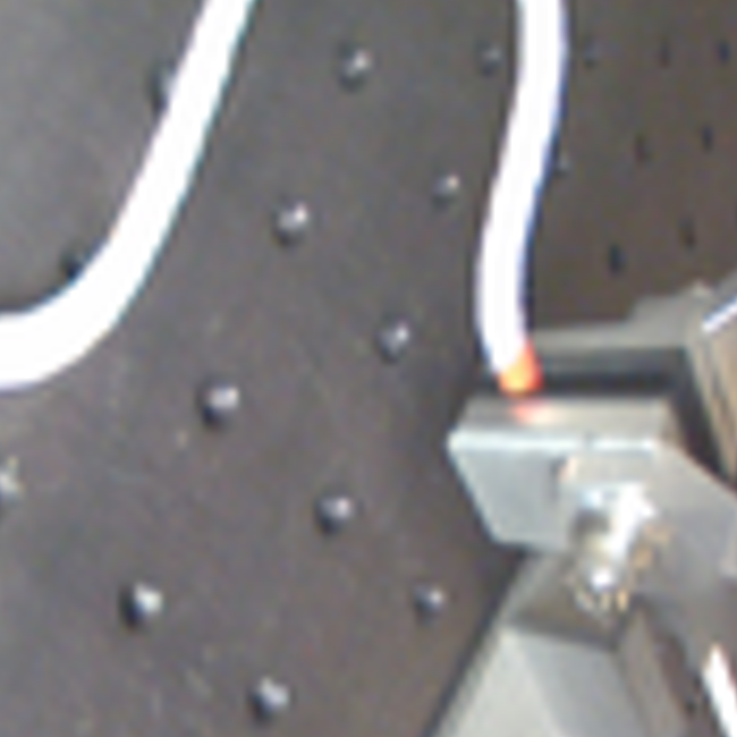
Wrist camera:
The range from the camera to the spot at (317, 105) is 13.9 cm.
Looking through the camera, the spot at (300, 283) is about 13.6 cm away.
The range from the camera to the spot at (580, 232) is 18.3 cm.
